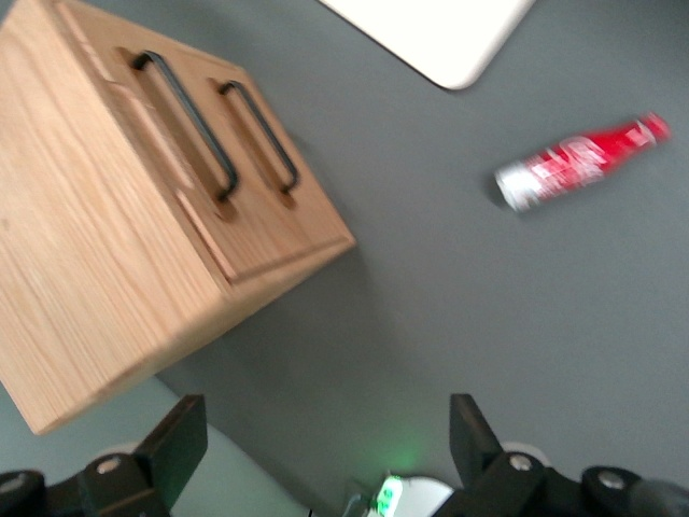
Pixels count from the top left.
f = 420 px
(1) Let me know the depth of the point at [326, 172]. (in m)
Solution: 0.659 m
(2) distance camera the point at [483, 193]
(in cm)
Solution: 58.5 cm
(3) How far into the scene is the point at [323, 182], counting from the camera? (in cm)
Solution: 66.4 cm
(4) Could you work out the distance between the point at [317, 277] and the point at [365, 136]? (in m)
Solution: 0.243 m
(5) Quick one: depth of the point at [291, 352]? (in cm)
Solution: 75.5 cm
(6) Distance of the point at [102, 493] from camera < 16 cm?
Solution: yes
